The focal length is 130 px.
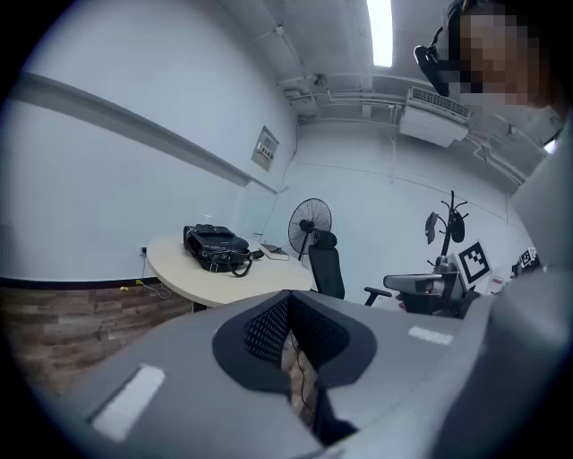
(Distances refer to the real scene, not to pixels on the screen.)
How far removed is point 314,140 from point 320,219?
5.223 feet

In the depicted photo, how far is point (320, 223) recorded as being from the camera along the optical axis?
5.777 ft

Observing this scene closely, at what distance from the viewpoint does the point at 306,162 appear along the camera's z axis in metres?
2.278

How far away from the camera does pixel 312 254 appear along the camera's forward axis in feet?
3.091

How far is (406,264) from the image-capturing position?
144.7cm

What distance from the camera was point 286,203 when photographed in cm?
229.6

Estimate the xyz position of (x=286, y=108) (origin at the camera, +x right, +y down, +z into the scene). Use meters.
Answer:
(-0.044, -1.981, 1.860)

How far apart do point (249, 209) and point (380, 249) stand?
1967 millimetres

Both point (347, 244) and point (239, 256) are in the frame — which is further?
point (347, 244)

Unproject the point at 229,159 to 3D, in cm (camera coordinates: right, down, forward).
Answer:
(-66.1, -74.9, 135.2)

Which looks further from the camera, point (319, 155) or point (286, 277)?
point (319, 155)

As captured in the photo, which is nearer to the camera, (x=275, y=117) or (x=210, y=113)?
(x=210, y=113)

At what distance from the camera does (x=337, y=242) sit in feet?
6.186

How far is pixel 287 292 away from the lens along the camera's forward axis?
0.334 feet

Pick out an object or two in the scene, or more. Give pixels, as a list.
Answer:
- coat stand (450, 225)

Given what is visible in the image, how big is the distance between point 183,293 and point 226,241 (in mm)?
303

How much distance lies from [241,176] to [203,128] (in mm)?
786

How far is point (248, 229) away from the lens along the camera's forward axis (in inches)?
79.80
